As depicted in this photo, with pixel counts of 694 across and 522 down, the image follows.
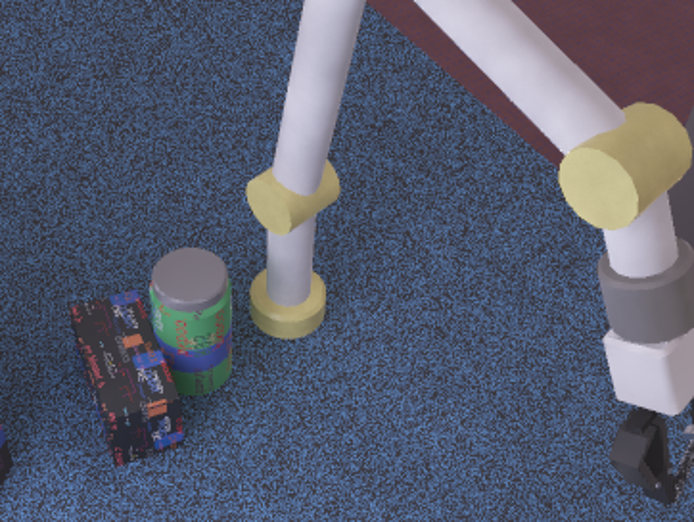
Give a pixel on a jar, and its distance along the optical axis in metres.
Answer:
[192,319], 0.959 metres

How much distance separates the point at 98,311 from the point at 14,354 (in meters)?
0.116

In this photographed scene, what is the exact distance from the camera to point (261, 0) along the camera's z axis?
147.0 cm

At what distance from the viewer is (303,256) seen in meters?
1.035

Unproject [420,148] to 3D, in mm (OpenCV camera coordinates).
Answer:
(87, -132, 1301)

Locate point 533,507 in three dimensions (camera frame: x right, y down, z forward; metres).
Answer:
(0.169, 0.222, 0.995)

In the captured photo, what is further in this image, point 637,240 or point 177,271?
point 177,271

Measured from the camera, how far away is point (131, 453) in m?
0.988

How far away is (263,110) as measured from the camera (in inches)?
52.18

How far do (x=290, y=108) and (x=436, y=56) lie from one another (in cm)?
171.2

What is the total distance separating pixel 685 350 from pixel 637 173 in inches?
5.76

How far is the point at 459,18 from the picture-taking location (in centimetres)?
69.7

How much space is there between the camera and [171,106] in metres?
1.318

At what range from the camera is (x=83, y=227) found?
3.876ft

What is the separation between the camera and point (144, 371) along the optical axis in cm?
97.2

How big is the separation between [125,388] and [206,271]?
0.397 feet

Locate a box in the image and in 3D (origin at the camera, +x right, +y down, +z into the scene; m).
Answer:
(127, 377), at (-0.190, 0.100, 0.967)
